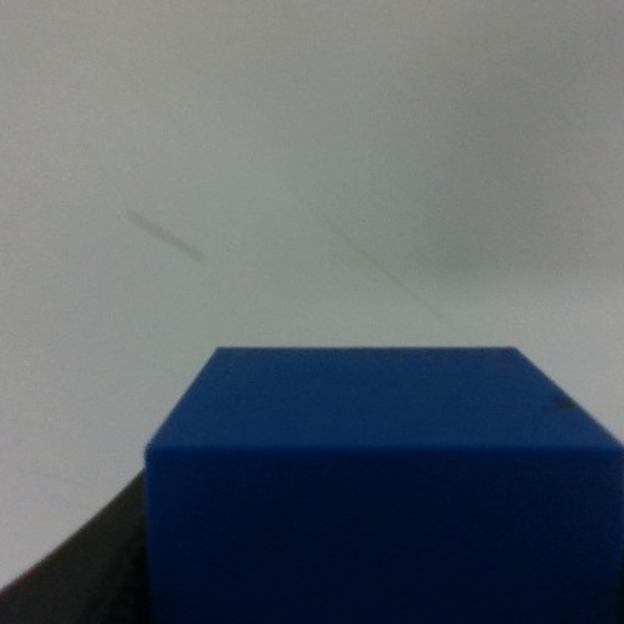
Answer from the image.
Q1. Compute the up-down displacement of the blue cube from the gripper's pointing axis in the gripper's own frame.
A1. 1.7 cm up

